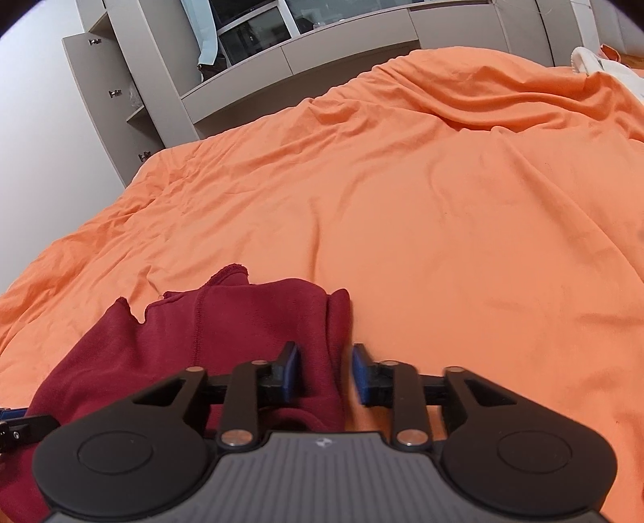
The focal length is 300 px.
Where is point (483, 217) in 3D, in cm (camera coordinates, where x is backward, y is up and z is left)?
(-22.0, 5.3, -13.0)

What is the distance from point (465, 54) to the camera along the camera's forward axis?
0.420 meters

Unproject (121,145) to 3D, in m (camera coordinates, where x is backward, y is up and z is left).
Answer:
(-1.479, 0.883, 1.336)

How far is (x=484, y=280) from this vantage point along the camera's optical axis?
0.558 feet

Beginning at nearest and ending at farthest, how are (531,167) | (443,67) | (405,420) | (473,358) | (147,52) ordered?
(405,420) → (473,358) → (531,167) → (443,67) → (147,52)

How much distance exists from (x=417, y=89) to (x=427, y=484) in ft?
2.080

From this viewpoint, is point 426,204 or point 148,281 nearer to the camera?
point 426,204

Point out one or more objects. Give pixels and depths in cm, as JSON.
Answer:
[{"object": "garment", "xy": [224, 325], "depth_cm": 17.3}, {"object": "orange sheet", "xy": [442, 200], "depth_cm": 25.8}]

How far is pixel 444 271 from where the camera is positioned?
18.9 centimetres

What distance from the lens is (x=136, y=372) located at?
16.5 centimetres

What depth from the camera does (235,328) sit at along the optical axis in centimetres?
16.8

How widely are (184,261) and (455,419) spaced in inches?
15.02

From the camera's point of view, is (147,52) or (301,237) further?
(147,52)

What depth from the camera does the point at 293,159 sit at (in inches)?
21.54

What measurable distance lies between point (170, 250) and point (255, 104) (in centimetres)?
145.5

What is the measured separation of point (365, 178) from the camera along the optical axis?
361 millimetres

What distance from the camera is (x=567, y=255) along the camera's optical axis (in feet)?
0.506

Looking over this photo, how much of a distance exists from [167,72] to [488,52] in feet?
5.541
